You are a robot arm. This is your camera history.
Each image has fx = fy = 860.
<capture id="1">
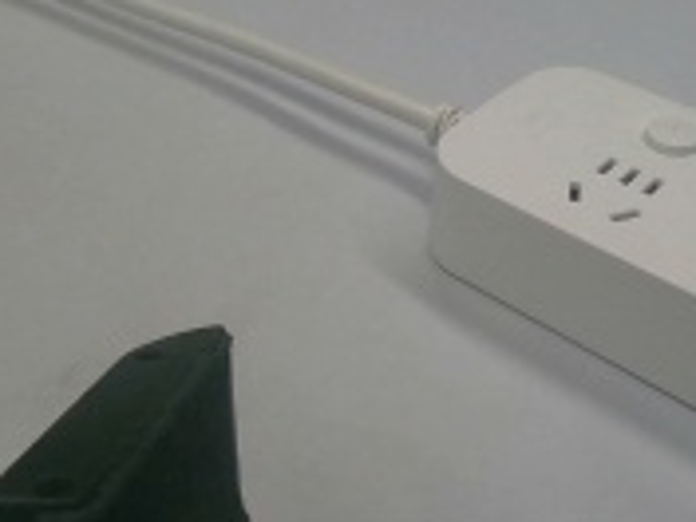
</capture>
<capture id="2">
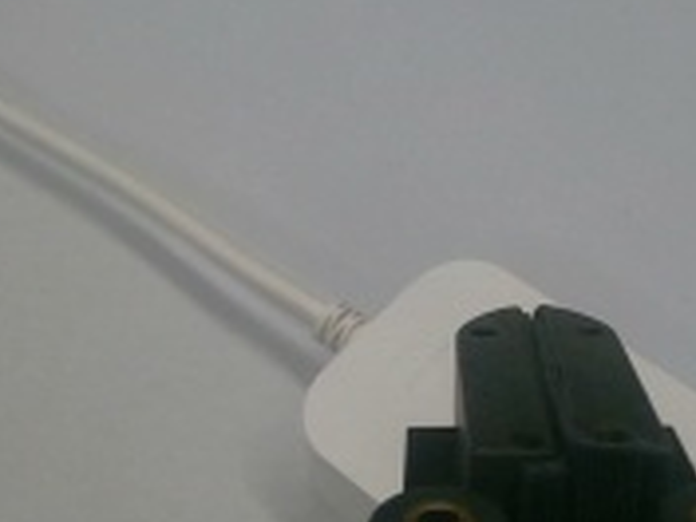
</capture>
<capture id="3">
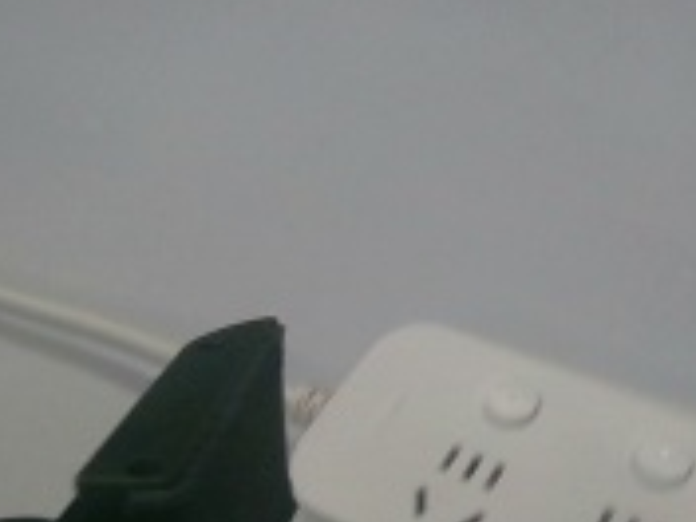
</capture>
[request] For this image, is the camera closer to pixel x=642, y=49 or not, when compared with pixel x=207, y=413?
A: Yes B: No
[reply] B
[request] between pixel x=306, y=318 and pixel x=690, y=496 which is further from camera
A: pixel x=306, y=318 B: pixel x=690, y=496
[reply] A
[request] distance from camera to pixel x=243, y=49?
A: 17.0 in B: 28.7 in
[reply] A
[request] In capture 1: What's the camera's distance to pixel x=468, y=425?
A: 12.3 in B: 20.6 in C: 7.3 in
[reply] C
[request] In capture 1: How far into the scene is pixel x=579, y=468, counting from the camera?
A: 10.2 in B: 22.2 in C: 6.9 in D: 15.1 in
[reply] C
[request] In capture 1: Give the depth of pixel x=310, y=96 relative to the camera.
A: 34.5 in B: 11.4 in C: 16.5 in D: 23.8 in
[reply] B
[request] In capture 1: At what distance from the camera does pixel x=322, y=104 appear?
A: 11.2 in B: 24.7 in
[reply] A
